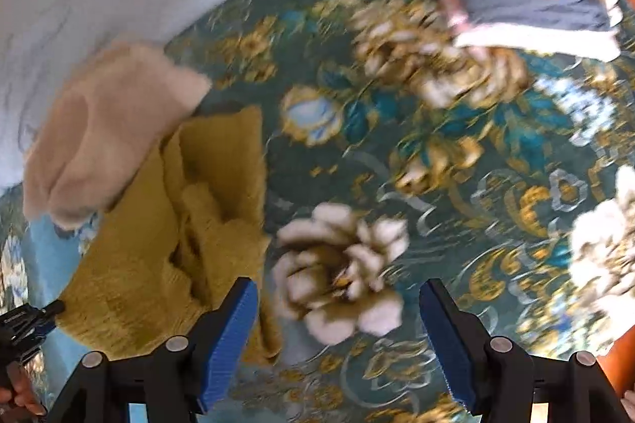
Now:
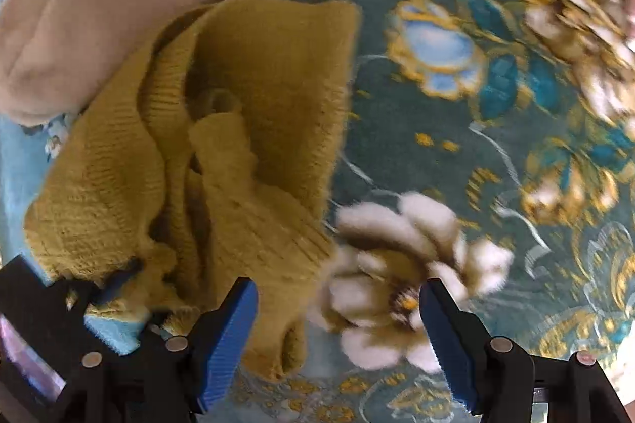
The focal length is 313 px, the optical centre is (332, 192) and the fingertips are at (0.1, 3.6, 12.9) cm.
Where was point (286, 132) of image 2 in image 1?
[230, 192]
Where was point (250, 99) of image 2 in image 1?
[209, 181]
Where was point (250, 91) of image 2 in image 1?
[208, 176]
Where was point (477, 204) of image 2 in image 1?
[362, 199]
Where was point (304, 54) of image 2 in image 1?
[233, 143]
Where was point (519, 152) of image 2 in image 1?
[382, 156]
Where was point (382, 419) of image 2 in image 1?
[367, 392]
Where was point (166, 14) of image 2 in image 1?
[154, 141]
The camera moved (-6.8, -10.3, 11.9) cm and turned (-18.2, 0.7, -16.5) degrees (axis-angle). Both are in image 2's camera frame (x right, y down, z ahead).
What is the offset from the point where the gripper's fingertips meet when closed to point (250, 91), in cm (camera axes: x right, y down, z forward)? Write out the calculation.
Same point in image 1: (208, 176)
Lens distortion: small
With the camera's turn undone = (208, 176) rotated by (18.2, -0.7, 16.5) degrees = (218, 32)
Parallax in y = 32 - 91 = -59 px
Pixels from centre = 32 - 192 = -160 px
Depth = (focal length × move down - pixels from centre × move ahead) / parallax = (313 × (-10.3) - (-160) × 11.9) / (-59) = (-3223.9 - (-1904)) / (-59) = -1319.9 / (-59) = 22.4 cm
Right of the camera ≈ -6.3 cm
Down from the camera ≈ -7.7 cm
Offset = (right, down, depth) - fingertips = (-6.3, -7.7, 22.4) - (0.1, 3.6, 12.9) = (-6.4, -11.3, 9.5) cm
Would closing now pinch that exact spot? no
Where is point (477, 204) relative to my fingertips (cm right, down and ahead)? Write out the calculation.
Same point in image 1: (362, 199)
Lens distortion: too large to triangulate
Depth by eye ≈ 22.1 cm
Right of the camera ≈ 11.1 cm
Down from the camera ≈ 1.0 cm
Offset = (right, down, depth) - fingertips = (11.1, 1.0, 22.1) - (0.1, 3.6, 12.9) = (11.0, -2.6, 9.2) cm
Would closing now pinch that exact spot? no
